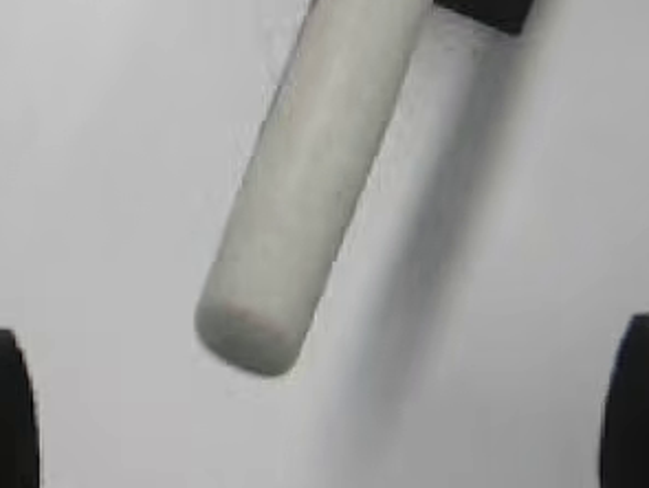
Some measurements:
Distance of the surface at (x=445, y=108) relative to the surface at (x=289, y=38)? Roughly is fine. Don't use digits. two inches
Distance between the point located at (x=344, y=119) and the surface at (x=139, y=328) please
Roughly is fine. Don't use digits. seven inches
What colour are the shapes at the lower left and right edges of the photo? Black
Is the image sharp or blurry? It is rather soft and blurry, with little fine detail.
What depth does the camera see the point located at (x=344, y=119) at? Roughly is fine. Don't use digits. seven inches
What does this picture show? A pale, rounded-end rod or cylinder extends from the top of the view over a plain light surface, with dark shapes at the lower left and right edges and another at the top.
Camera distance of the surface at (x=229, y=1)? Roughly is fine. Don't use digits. twelve inches
